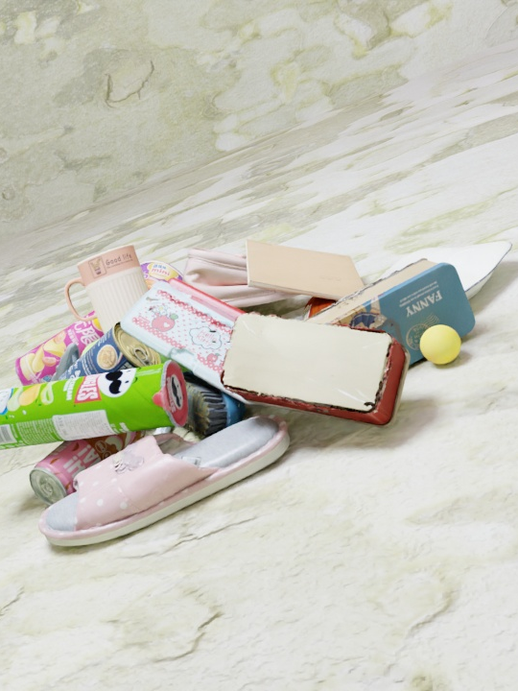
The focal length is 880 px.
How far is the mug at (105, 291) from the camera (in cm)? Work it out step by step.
Endpoints: (67, 305), (144, 277)
True size ≈ 11.4 cm
Apparent size = √((144 - 67)² + (305 - 277)²) = 82 px
Depth = focal length · true size / apparent size = 880 · 11.4 / 82 = 122.3 cm
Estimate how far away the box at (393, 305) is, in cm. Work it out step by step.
Endpoints: (331, 324), (452, 264)
True size ≈ 14.4 cm
Apparent size = √((452 - 331)² + (324 - 264)²) = 135 px
Depth = focal length · true size / apparent size = 880 · 14.4 / 135 = 93.9 cm
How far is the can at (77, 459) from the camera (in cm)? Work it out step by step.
Endpoints: (47, 504), (139, 432)
True size ≈ 13.3 cm
Apparent size = √((139 - 47)² + (504 - 432)²) = 117 px
Depth = focal length · true size / apparent size = 880 · 13.3 / 117 = 100.0 cm
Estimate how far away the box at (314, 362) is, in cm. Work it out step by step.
Endpoints: (226, 351), (403, 384)
True size ≈ 17.5 cm
Apparent size = √((403 - 226)² + (384 - 351)²) = 180 px
Depth = focal length · true size / apparent size = 880 · 17.5 / 180 = 85.6 cm
